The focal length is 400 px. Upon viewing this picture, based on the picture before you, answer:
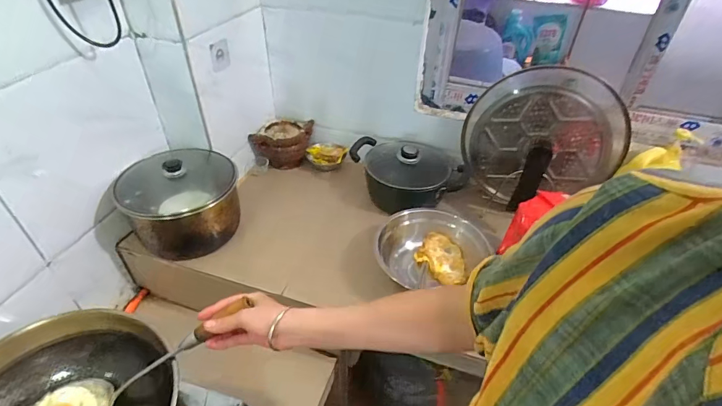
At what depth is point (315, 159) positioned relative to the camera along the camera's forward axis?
1.089m

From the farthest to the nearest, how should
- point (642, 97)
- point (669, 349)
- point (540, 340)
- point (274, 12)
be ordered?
point (274, 12) → point (642, 97) → point (540, 340) → point (669, 349)

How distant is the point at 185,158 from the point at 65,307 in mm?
376

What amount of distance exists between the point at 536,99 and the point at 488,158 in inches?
6.56

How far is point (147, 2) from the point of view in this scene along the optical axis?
2.371 ft

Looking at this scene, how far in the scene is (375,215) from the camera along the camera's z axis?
37.36 inches

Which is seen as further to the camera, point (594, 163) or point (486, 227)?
point (486, 227)

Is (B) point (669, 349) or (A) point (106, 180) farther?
(A) point (106, 180)

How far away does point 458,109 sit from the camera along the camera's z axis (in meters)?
0.971

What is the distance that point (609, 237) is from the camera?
8.95 inches

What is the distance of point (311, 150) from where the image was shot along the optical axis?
109.4 cm

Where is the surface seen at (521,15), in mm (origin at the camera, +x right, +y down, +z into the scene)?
(680, -793, 1710)

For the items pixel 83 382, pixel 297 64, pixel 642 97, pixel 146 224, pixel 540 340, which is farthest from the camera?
pixel 297 64

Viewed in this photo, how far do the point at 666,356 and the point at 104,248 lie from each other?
37.00 inches

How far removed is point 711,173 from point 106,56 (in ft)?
3.939

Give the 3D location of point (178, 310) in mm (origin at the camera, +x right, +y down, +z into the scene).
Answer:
(-419, 246, 926)

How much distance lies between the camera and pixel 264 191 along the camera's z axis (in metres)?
1.065

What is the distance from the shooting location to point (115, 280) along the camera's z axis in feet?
2.889

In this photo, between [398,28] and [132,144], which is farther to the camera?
[398,28]

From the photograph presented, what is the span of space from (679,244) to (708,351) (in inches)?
2.25

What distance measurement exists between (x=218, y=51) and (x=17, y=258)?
0.536m

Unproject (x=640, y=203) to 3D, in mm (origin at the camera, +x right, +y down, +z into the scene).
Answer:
(155, 1, 224)

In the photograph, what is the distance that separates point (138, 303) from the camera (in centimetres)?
92.6
